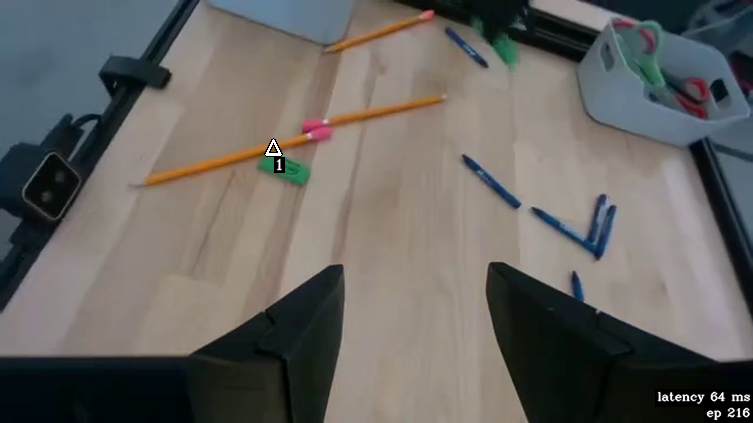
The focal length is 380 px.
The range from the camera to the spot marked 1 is 0.384 metres.
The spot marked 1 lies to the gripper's left.
